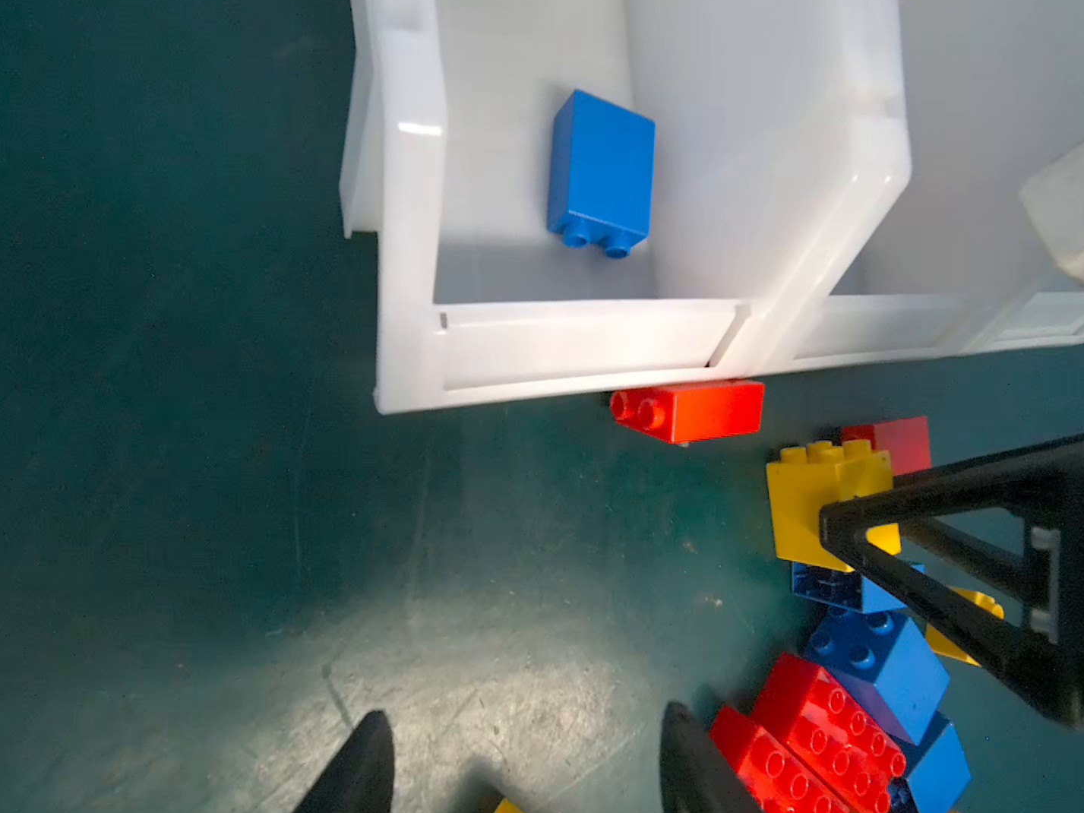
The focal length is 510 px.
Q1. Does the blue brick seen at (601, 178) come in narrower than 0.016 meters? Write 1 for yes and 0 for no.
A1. 0

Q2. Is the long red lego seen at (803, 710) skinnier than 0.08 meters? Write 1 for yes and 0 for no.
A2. 1

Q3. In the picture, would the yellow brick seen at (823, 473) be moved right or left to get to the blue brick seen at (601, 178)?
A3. left

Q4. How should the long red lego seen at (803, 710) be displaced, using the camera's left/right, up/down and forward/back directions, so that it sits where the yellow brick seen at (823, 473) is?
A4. right 0.009 meters / up 0.085 meters / forward 0.003 meters

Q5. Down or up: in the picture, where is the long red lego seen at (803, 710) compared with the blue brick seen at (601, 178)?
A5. down

